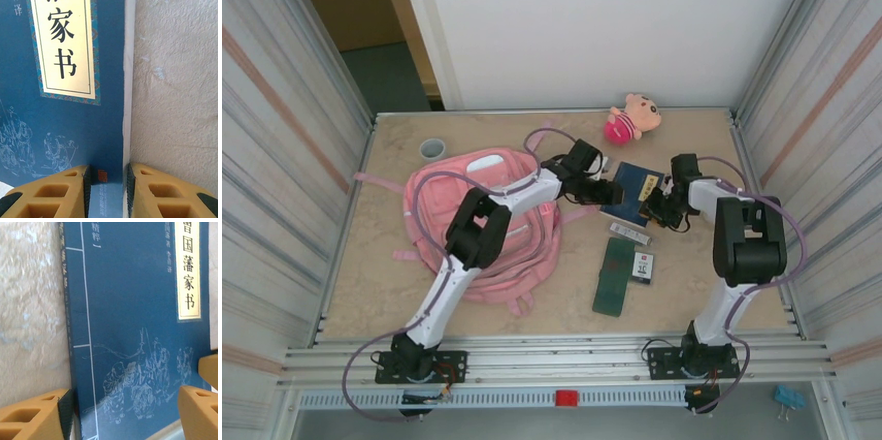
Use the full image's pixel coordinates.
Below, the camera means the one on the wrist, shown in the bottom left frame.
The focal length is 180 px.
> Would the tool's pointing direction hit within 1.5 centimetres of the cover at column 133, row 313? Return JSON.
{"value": false}
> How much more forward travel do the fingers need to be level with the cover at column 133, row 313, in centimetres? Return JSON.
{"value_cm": 3.6}
